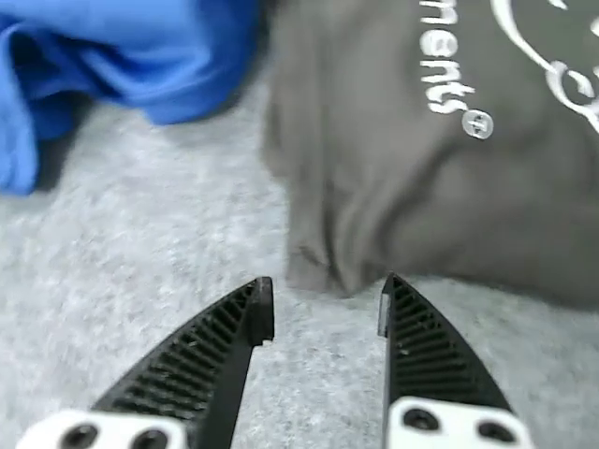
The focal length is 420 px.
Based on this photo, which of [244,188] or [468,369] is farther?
[244,188]

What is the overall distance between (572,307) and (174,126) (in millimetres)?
211

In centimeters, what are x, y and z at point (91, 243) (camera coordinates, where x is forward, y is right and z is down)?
(22.9, -10.5, 1.3)

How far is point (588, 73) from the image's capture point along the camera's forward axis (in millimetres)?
199

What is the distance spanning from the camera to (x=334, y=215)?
0.643ft

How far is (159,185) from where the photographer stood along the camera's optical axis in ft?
0.742

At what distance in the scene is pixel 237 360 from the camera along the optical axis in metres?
0.104

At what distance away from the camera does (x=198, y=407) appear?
0.264 ft

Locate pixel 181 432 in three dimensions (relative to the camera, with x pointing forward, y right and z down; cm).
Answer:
(7.1, -1.8, 3.5)

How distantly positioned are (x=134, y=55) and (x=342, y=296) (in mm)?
149

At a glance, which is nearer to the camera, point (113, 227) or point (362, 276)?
point (362, 276)

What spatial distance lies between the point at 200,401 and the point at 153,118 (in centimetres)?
15.9

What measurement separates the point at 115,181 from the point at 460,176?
0.174 m

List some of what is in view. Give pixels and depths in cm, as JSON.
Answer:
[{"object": "blue shirt", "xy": [111, 56], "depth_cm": 20.6}]

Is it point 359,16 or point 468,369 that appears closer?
point 468,369

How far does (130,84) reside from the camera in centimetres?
20.6

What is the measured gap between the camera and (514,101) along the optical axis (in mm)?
198

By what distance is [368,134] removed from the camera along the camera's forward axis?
0.672 ft
